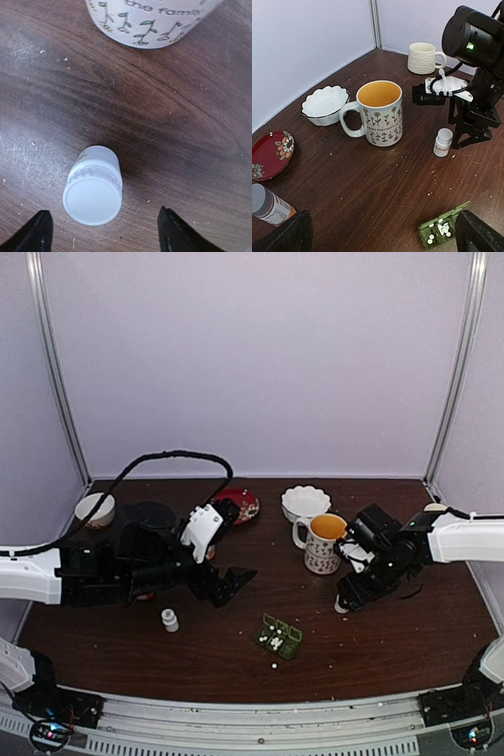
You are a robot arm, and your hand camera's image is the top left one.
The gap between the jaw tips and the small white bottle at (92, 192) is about 27 millimetres.
